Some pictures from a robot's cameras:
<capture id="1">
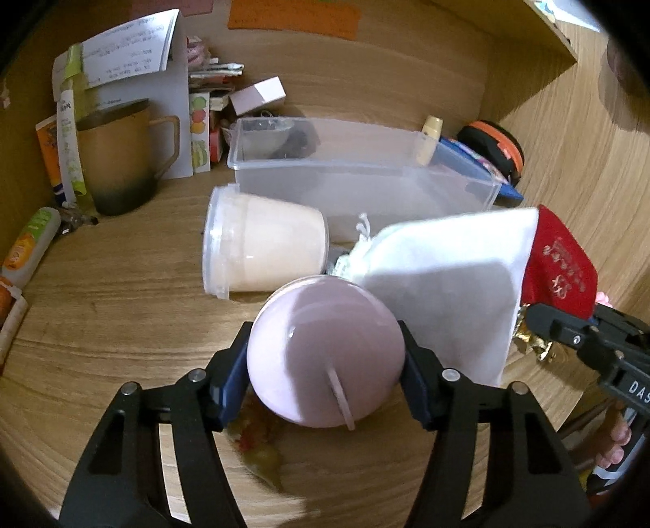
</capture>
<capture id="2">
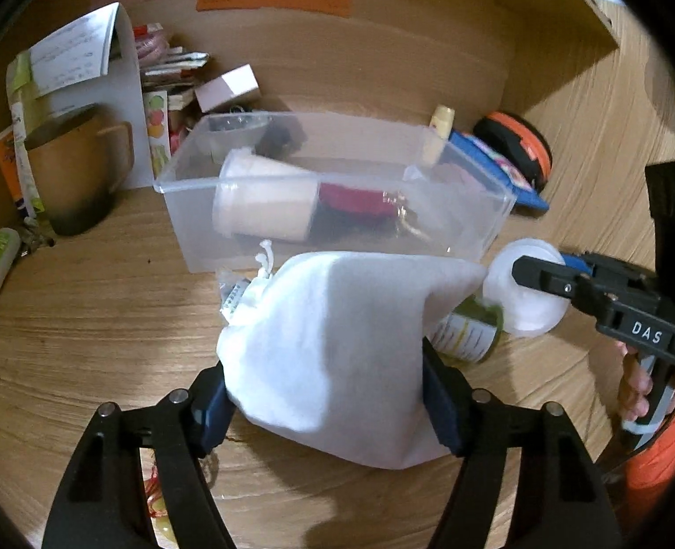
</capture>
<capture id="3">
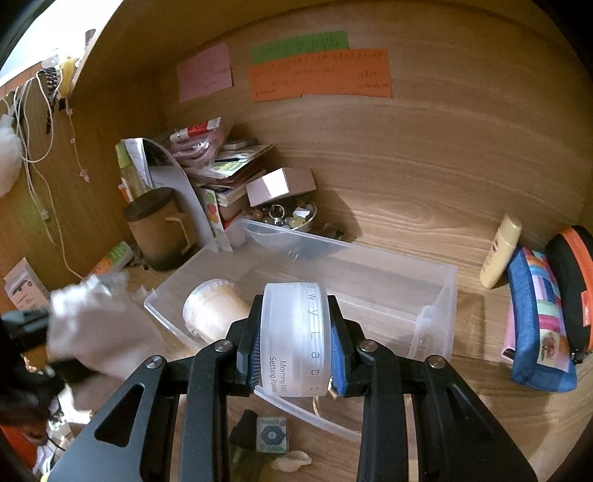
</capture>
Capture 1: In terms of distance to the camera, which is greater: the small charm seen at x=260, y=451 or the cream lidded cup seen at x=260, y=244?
The cream lidded cup
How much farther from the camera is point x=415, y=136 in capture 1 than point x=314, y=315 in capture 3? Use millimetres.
215mm
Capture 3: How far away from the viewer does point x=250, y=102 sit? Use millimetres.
297mm
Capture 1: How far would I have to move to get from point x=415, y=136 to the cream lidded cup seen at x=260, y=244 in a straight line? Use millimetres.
304mm
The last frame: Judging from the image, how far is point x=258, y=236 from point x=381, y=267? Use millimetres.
159mm
